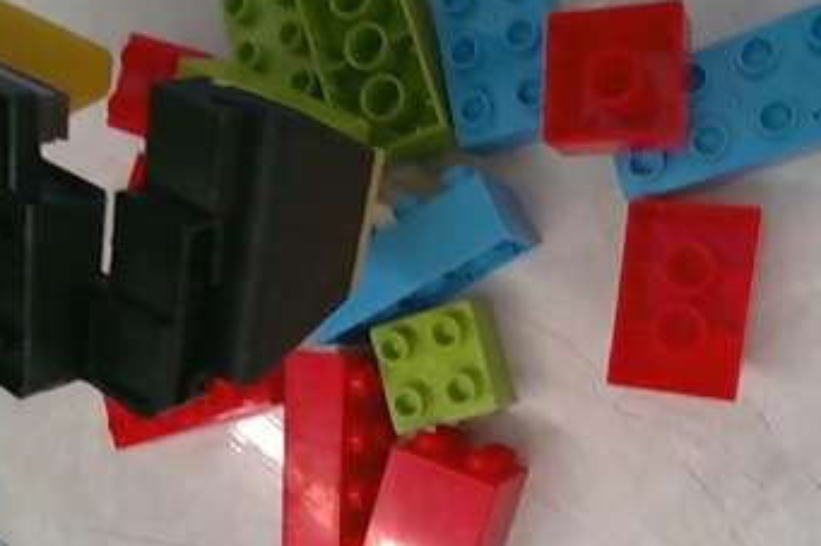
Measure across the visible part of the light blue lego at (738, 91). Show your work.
Actual size ≈ 3.2 cm
Opposite edges: (723, 42), (761, 163)
Size in the image = √((761 - 723)² + (163 - 42)²) = 127 px
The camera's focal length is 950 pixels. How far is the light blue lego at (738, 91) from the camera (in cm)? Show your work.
Distance from the camera = focal length · actual size / size in the image = 950 · 3.2 / 127 = 23.9 cm
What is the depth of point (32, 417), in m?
0.351
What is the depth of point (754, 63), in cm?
22.9
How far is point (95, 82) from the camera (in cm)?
28.2
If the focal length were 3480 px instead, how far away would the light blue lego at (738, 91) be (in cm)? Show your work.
Distance from the camera = focal length · actual size / size in the image = 3480 · 3.2 / 127 = 87.7 cm
